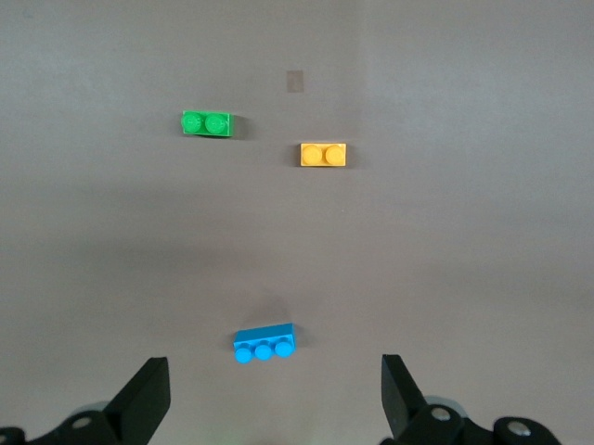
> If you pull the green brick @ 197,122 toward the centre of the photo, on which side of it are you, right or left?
right
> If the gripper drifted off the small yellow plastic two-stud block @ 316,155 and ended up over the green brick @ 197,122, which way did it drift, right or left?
left
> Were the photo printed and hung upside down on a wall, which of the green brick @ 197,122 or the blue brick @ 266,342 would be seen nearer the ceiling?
the blue brick
